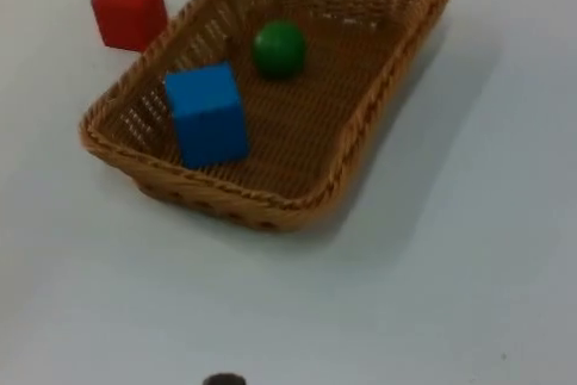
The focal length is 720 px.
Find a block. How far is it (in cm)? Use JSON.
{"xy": [130, 6], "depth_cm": 63.1}
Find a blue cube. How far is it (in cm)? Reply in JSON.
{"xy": [204, 95], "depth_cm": 50.7}
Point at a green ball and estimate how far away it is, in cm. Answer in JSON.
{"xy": [278, 53], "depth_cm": 57.4}
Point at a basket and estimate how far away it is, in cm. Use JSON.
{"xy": [365, 6], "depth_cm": 63.0}
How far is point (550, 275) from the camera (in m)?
0.465
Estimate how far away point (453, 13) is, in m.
0.657
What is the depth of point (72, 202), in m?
0.551
